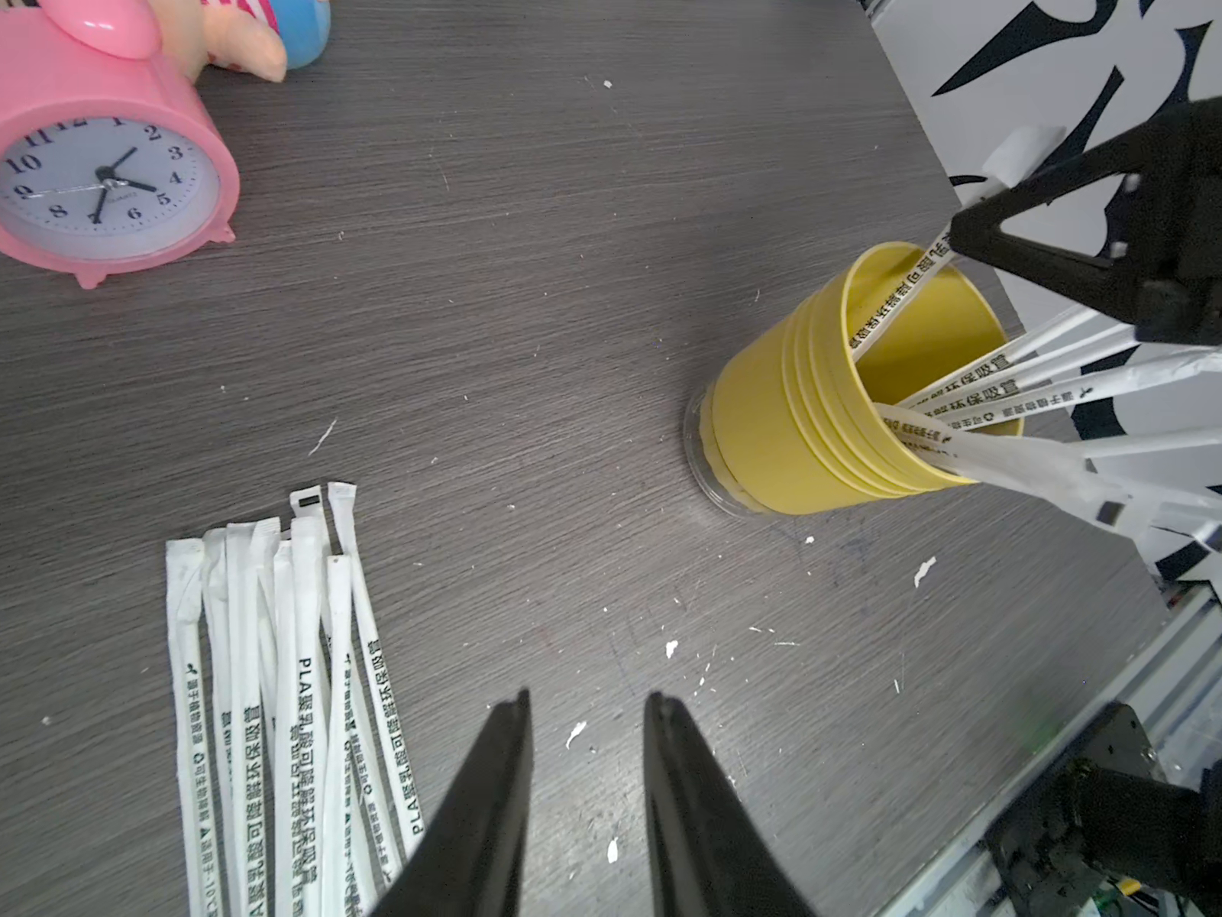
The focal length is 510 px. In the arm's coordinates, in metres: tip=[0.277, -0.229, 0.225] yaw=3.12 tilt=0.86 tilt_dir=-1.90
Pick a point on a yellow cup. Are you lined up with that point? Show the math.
Yellow cup: pixel (786, 413)
Spot straight below the gripper: (456, 666)
Offset right in the picture: about 0.143 m
Offset up in the picture: about 0.113 m
Picture right, in the arm's axes = (cos(yaw), sin(yaw)) = (cos(3.12), sin(3.12)) = (-1.000, 0.022)
Picture up, in the arm's axes = (-sin(yaw), cos(yaw)) = (-0.022, -1.000)
Move = offset right * picture right + offset up * picture up = 0.143 * (-1.000, 0.022) + 0.113 * (-0.022, -1.000) = (-0.145, -0.110) m
New position = tip + move = (0.277, -0.229) + (-0.145, -0.110) = (0.132, -0.339) m
Distance to move = sqrt((-0.145)^2 + (-0.110)^2) = 0.182 m
Lined up (within 0.02 m)? 0.182 >= 0.02, so no
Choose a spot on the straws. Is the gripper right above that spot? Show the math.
Straws: pixel (975, 397)
Spot straight below the gripper: (456, 666)
Offset right in the picture: about 0.232 m
Offset up in the picture: about 0.120 m
Picture right, in the arm's axes = (cos(yaw), sin(yaw)) = (cos(3.12), sin(3.12)) = (-1.000, 0.022)
Picture up, in the arm's axes = (-sin(yaw), cos(yaw)) = (-0.022, -1.000)
Move = offset right * picture right + offset up * picture up = 0.232 * (-1.000, 0.022) + 0.120 * (-0.022, -1.000) = (-0.235, -0.115) m
New position = tip + move = (0.277, -0.229) + (-0.235, -0.115) = (0.042, -0.344) m
Distance to move = sqrt((-0.235)^2 + (-0.115)^2) = 0.262 m
Lined up (within 0.02 m)? 0.262 >= 0.02, so no
